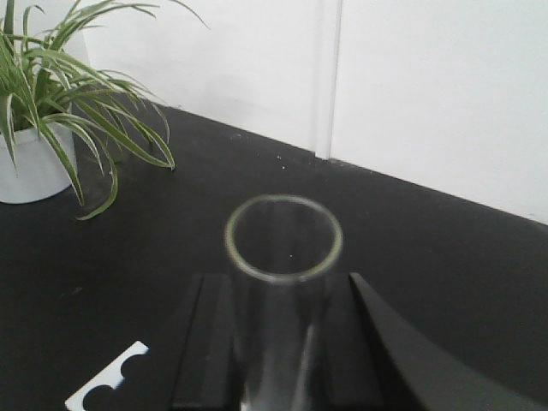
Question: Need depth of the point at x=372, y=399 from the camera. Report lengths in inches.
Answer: 3.1 in.

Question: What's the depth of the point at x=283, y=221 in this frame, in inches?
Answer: 4.3 in.

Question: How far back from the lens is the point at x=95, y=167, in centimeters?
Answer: 78.4 cm.

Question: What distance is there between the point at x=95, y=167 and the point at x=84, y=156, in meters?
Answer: 0.055 m.

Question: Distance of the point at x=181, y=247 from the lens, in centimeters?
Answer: 60.1 cm.

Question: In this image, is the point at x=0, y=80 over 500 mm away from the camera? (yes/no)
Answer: Yes.

